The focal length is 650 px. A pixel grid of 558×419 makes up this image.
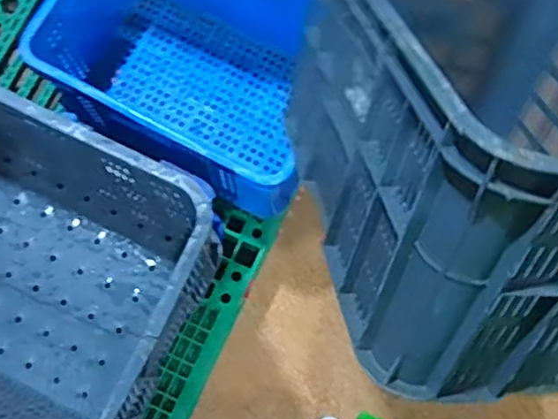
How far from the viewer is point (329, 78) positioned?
2.352ft

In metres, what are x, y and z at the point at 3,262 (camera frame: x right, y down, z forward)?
(-0.425, 0.082, 0.982)

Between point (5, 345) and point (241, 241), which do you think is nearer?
point (5, 345)

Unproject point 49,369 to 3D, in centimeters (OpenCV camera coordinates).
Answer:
(-34.1, 23.7, 94.2)

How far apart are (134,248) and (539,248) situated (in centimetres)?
66.3

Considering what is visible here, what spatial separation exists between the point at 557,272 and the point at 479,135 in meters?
0.144

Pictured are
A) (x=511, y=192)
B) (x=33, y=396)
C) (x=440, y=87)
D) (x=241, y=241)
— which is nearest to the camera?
(x=511, y=192)

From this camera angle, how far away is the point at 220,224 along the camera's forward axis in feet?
4.165

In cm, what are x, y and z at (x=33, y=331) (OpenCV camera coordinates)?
(-37.0, 18.3, 95.4)

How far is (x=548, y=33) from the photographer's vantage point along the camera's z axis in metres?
0.913

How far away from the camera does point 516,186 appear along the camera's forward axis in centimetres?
43.0

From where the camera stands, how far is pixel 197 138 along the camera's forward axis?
52.08 inches

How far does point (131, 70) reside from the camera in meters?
1.354

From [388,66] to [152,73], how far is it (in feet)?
2.935

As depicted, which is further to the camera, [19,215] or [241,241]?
[241,241]

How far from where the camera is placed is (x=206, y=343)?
4.187 ft

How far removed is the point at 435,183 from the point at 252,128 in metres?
0.890

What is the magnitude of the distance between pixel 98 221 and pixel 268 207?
37.0cm

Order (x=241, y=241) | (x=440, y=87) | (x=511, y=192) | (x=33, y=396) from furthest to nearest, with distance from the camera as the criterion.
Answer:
(x=241, y=241) → (x=33, y=396) → (x=440, y=87) → (x=511, y=192)

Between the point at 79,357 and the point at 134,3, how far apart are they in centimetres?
74.8

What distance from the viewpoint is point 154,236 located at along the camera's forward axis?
39.43 inches

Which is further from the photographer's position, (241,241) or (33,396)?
(241,241)

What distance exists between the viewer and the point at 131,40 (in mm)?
1355
